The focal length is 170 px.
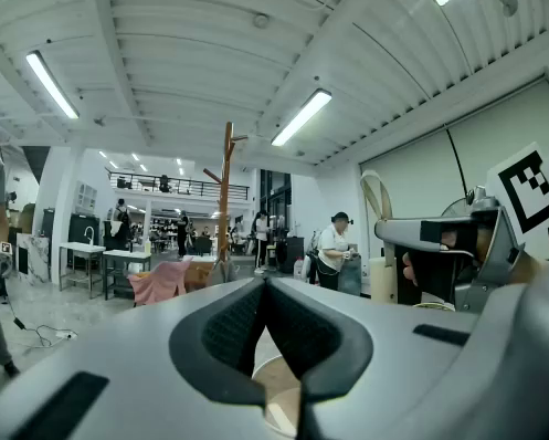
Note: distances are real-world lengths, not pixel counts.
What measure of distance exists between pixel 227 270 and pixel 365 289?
140.12 inches

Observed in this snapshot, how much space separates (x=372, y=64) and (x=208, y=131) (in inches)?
111.24

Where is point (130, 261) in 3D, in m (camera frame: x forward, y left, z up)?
(2.329, 2.439, -0.788)

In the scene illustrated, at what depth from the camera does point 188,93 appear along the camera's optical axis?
176.9 cm

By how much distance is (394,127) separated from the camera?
241.6cm

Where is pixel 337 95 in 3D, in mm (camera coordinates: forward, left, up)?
(1941, -934, 1755)

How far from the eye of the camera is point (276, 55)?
1335 mm

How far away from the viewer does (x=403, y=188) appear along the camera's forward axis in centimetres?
277.5

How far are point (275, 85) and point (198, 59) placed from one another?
1.027 m

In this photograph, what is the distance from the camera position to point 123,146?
2.575m

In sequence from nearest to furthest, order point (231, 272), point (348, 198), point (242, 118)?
point (231, 272)
point (242, 118)
point (348, 198)

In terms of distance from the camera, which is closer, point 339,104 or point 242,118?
point 339,104

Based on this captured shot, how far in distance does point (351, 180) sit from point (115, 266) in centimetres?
519.6

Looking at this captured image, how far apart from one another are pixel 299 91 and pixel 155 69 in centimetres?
192.9

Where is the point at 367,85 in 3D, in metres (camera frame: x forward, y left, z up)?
(1.702, -1.310, 1.791)

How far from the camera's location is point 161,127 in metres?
2.439

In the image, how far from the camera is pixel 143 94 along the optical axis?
159.7cm

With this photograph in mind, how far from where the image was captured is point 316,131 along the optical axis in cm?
285.6

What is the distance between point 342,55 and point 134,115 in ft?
9.907

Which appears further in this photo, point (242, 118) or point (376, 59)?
point (242, 118)

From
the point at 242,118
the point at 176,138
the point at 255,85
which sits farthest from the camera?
the point at 176,138

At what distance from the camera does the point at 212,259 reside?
9.851 feet

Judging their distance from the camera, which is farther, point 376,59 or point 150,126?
point 150,126
